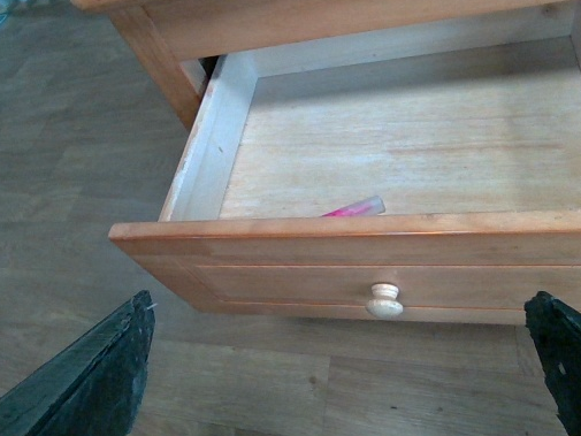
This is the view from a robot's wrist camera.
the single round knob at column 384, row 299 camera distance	308 mm.
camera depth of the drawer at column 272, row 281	344 mm.
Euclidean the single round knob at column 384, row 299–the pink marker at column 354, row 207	103 mm.
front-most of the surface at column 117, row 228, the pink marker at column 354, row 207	The surface at column 117, row 228.
